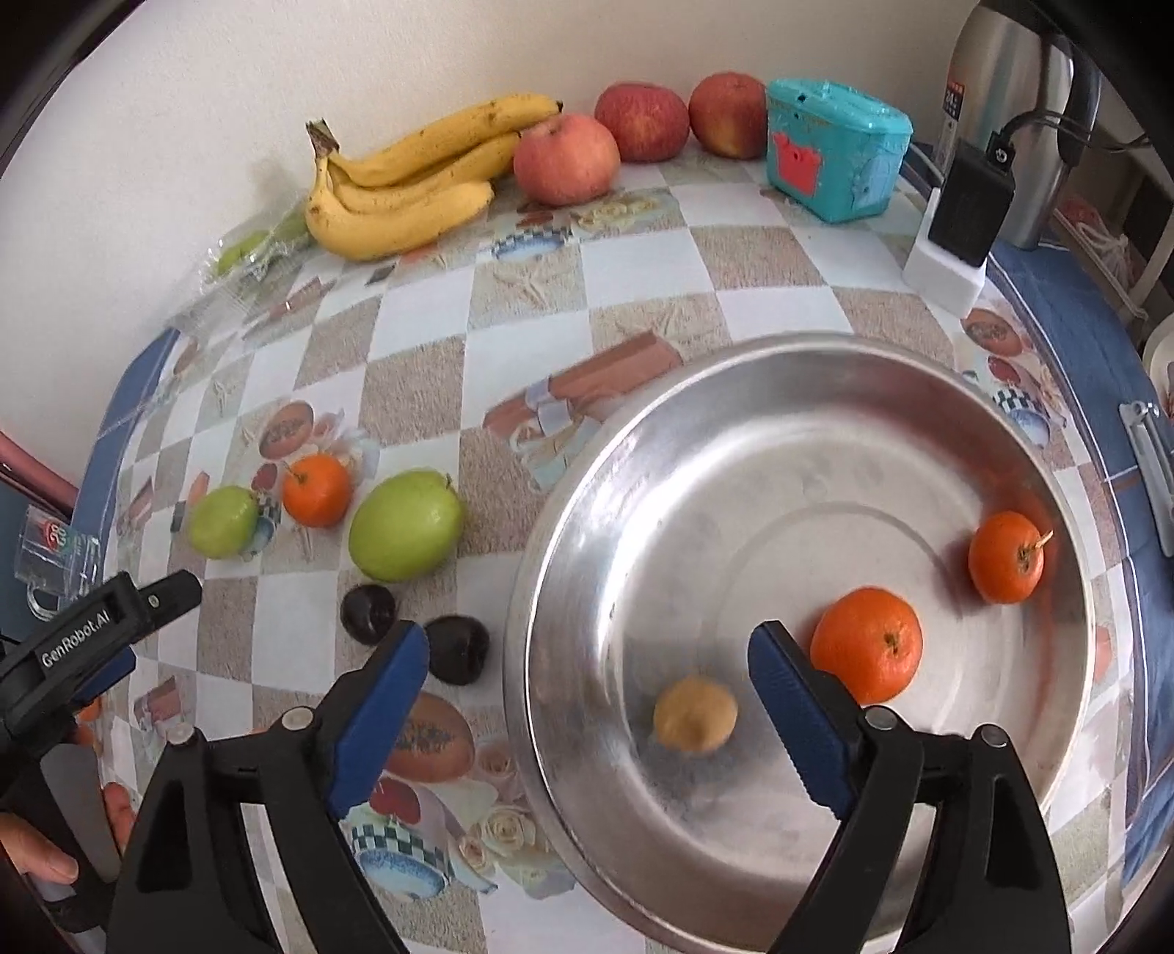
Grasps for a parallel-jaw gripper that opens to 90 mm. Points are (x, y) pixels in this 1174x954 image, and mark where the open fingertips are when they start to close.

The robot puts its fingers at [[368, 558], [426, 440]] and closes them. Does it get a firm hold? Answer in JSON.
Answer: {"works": false, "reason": "misses"}

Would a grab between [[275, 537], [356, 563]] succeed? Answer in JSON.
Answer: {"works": false, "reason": "slips"}

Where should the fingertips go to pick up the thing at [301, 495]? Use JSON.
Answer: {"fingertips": [[302, 548], [355, 447]]}

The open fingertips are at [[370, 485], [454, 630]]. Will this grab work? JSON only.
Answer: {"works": true}

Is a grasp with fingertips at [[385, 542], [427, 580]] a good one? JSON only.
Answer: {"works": false, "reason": "too_narrow"}

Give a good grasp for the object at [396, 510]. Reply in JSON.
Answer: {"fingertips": [[387, 470], [465, 620]]}

